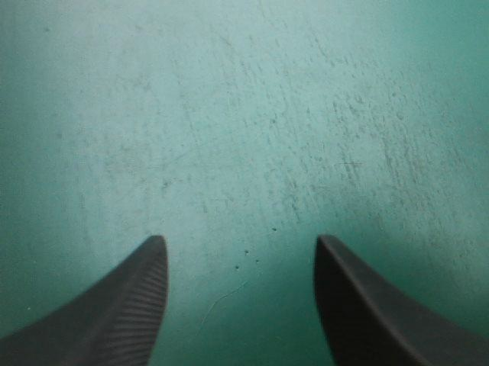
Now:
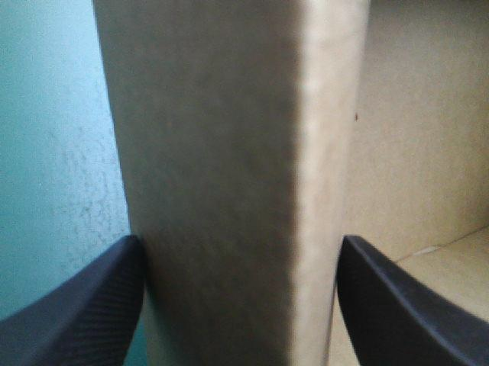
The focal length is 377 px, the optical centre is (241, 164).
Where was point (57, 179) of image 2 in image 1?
out of view
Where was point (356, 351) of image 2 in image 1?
on the gripper
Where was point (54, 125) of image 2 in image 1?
out of view
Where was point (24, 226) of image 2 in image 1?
out of view
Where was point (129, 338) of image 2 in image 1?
on the gripper
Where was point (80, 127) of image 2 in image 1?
out of view
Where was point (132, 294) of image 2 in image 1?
on the gripper
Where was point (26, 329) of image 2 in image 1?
on the gripper
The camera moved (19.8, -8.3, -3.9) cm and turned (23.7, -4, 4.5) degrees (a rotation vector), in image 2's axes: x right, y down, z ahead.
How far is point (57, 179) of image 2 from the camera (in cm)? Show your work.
Same point in image 1: out of view, so can't triangulate
Depth by eye: about 49.3 cm
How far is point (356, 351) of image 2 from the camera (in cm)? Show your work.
Same point in image 1: it moves with the camera, so can't triangulate
Depth by eye: about 10.5 cm
